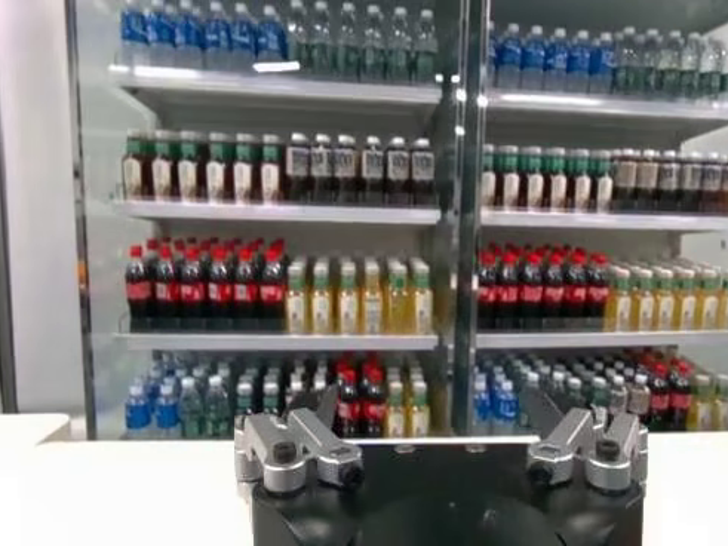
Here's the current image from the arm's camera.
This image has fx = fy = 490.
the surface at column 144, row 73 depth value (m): 1.34
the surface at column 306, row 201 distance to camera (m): 1.37
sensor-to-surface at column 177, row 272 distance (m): 1.33
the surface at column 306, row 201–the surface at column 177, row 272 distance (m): 0.39
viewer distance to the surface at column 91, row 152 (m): 1.28
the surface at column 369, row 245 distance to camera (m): 1.63
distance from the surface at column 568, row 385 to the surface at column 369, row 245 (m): 0.77
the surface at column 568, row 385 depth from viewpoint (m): 1.43
